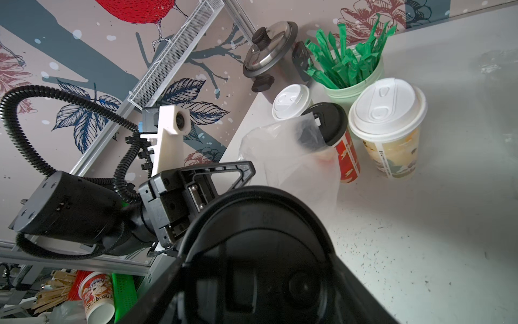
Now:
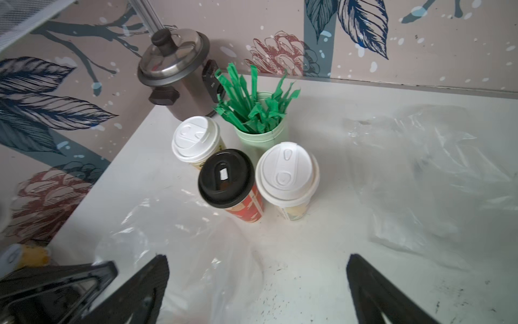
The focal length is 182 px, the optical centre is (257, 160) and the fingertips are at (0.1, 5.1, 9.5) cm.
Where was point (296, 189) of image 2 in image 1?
[396, 119]
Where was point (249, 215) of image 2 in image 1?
[343, 170]
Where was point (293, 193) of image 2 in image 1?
[392, 124]
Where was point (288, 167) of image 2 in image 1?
[384, 102]
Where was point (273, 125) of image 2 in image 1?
[366, 72]
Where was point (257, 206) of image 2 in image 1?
[352, 161]
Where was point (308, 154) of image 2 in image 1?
[409, 85]
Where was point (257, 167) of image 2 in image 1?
[350, 110]
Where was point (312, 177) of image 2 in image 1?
[416, 106]
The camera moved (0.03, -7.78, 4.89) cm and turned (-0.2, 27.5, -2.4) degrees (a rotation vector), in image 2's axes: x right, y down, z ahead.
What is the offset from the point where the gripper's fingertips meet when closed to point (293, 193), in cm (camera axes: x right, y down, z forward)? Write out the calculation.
In image 1: (392, 124)
Lens distortion: small, but non-square pixels can throw off triangulation
Depth by eye ≈ 23.4 cm
Right of the camera ≈ 4.7 cm
Down from the camera ≈ 4.0 cm
From the fingertips = (right, down, depth) − fingertips = (4.7, 4.0, 23.4) − (0.1, 5.1, 9.5) = (4.6, -1.1, 13.9) cm
Between the fingers? no
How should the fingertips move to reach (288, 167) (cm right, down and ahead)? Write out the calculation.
In image 1: (384, 102)
Lens distortion: small, but non-square pixels can throw off triangulation
Depth by eye ≈ 24.8 cm
Right of the camera = (x − centre x) × depth ÷ focal length = (288 − 257) × 24.8 ÷ 182 = 4.2 cm
Down from the camera = (y − centre y) × depth ÷ focal length = (167 − 160) × 24.8 ÷ 182 = 1.0 cm
From the fingertips = (right, down, depth) − fingertips = (4.2, 1.0, 24.8) − (0.1, 5.1, 9.5) = (4.1, -4.1, 15.3) cm
Between the fingers? no
